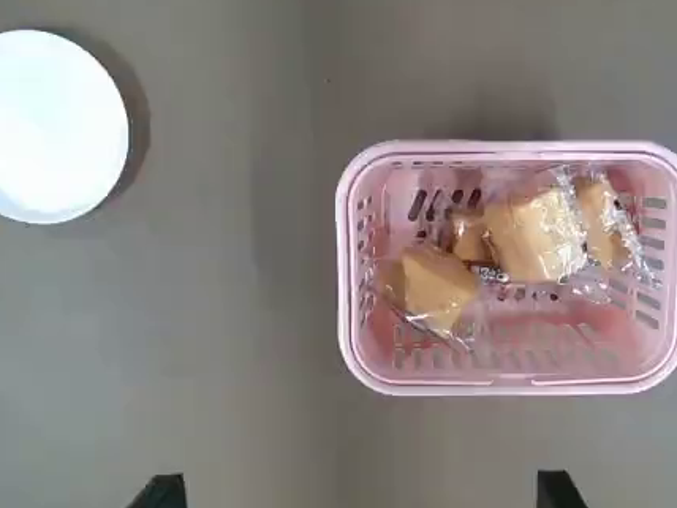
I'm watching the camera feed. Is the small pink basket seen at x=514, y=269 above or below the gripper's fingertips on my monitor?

above

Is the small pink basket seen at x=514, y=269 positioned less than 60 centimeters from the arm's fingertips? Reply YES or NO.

YES

